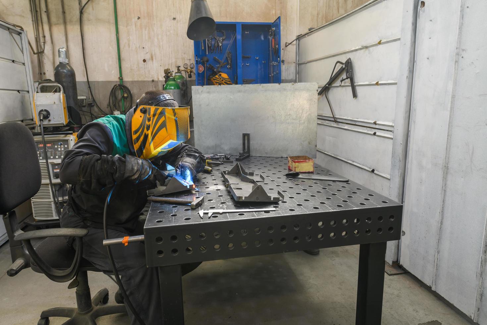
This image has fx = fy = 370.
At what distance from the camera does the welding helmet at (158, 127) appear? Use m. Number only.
1.56
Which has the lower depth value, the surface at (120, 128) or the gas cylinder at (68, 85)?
surface at (120, 128)
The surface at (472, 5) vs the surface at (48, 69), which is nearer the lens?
surface at (472, 5)
